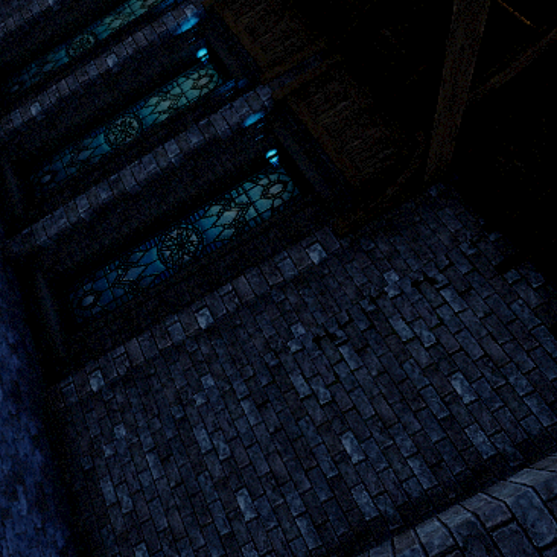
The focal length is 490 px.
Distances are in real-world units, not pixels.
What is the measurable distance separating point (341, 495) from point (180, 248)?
173 inches

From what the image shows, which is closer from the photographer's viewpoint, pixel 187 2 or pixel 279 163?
pixel 279 163

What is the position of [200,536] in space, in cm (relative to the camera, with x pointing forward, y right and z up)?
(665, -107, -328)

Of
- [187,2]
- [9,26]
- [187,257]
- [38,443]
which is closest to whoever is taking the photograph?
[38,443]

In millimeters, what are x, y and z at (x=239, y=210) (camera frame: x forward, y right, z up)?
(8408, -708, 1213)

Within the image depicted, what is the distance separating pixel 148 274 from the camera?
8.35 meters

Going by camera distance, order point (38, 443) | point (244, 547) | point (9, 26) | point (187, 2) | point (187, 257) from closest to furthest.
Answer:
1. point (244, 547)
2. point (38, 443)
3. point (187, 257)
4. point (187, 2)
5. point (9, 26)

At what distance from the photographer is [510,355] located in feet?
21.9

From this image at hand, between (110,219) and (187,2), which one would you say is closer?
(110,219)

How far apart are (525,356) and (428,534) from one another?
379 centimetres

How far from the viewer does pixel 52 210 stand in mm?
8842

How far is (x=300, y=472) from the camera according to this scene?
6.68 metres

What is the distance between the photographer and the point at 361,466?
659 centimetres

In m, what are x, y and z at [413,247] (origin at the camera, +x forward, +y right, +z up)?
(7.27, 1.85, 0.49)

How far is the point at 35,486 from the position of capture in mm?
6492

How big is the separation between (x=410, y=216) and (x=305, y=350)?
2470 mm

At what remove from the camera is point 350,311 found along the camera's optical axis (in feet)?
23.5

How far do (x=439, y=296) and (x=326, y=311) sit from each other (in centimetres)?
149

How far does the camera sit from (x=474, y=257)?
7.09 metres

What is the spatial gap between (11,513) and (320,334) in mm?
4513

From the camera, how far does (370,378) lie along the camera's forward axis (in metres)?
6.87

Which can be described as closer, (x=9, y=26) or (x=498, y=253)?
(x=498, y=253)

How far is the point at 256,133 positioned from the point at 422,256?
3538 mm
